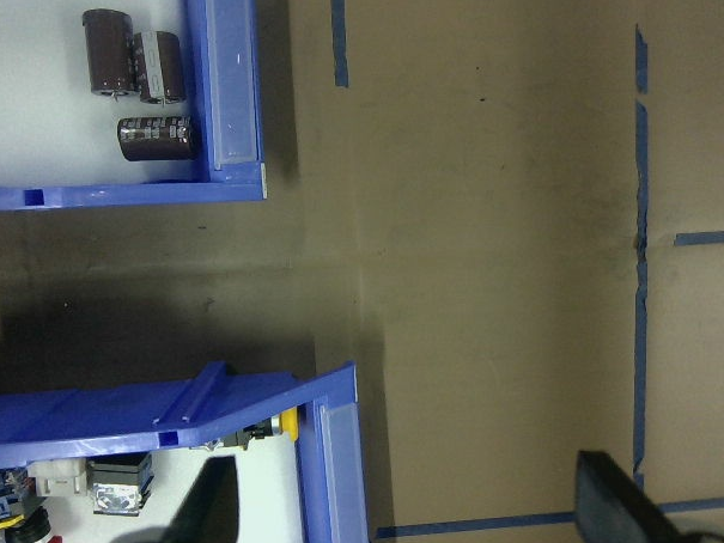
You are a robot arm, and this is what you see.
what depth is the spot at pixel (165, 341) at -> 0.444 meters
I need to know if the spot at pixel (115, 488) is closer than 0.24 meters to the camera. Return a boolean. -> false
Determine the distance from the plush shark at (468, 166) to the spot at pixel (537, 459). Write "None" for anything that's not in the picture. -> None
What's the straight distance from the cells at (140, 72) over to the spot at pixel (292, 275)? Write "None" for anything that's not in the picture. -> 0.184 meters
